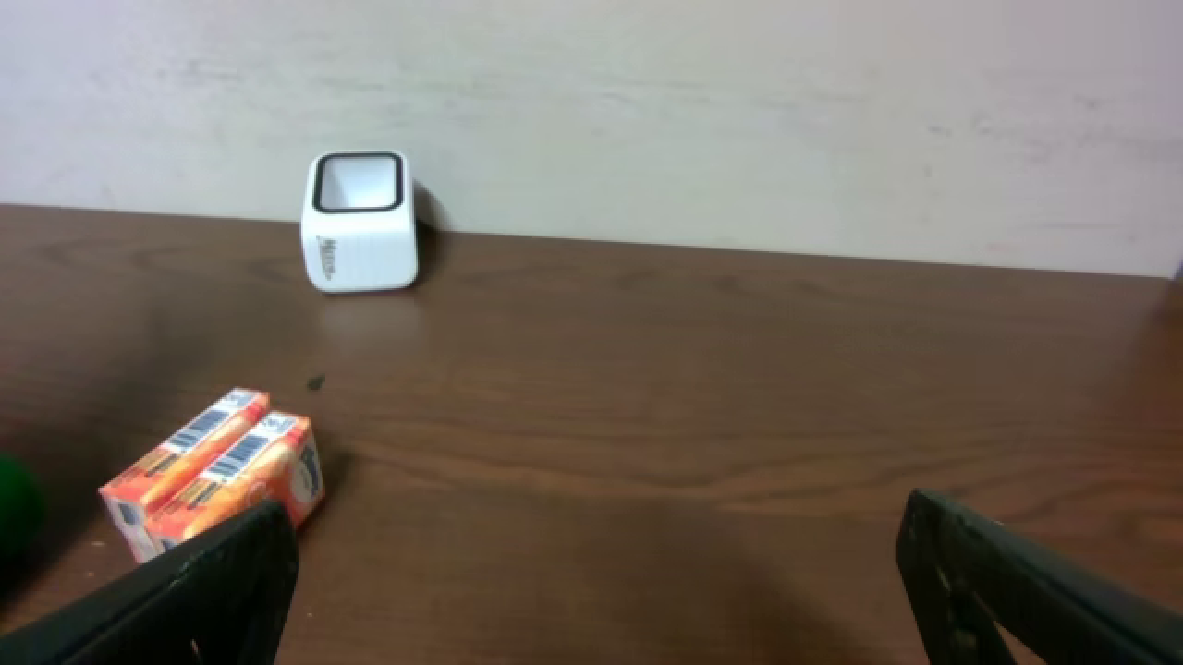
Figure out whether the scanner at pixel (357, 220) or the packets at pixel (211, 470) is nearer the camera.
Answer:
The packets
